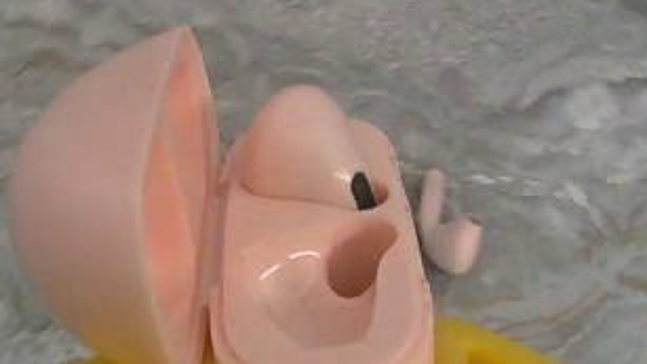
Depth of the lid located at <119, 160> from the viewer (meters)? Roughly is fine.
0.07
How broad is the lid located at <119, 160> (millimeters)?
19
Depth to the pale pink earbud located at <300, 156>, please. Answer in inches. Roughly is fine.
3
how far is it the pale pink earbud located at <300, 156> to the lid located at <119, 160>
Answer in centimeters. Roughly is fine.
2
